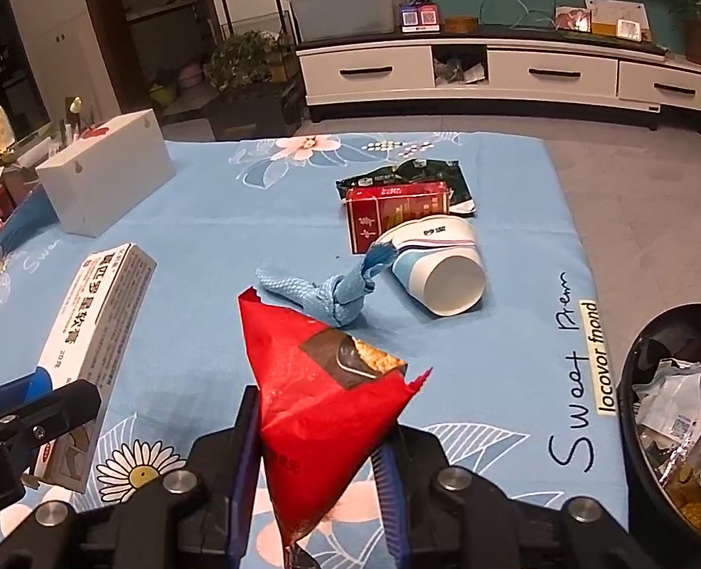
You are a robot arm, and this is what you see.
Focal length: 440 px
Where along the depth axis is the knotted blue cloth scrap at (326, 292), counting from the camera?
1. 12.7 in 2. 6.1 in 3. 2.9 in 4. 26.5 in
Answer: 1
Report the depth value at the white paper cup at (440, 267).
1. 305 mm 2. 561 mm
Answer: 1
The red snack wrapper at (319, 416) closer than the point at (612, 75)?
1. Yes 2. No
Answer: 1
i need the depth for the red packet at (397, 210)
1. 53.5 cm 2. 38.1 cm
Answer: 2
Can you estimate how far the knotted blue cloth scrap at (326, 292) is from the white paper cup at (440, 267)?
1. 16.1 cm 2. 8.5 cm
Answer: 2
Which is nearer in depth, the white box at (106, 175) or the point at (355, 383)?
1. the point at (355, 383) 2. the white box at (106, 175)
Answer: 1
